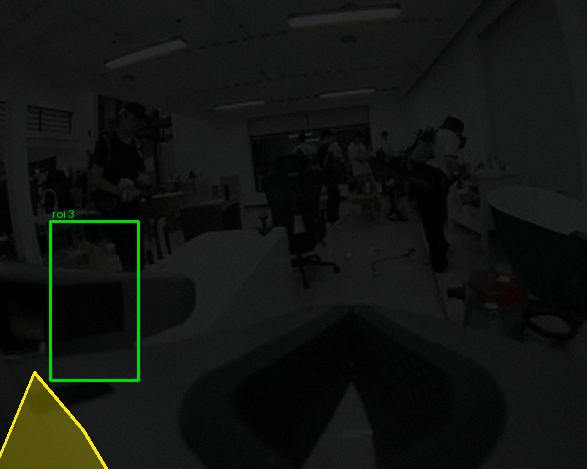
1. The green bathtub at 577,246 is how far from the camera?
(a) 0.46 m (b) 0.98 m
b
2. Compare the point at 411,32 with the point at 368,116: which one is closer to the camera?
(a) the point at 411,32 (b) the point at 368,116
a
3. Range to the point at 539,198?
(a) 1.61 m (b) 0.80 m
a
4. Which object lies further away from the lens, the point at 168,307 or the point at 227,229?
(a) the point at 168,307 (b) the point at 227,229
b
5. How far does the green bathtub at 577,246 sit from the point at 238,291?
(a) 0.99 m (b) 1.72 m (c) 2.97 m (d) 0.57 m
b
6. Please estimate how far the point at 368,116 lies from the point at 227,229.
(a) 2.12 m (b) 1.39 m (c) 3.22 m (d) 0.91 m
c
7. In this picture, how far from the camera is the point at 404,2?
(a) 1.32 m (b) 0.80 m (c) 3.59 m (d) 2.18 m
d
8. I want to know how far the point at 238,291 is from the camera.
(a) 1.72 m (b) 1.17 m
b
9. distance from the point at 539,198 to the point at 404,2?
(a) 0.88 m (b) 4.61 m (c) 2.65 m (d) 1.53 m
c
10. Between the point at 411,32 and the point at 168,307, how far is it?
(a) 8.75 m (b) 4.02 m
b
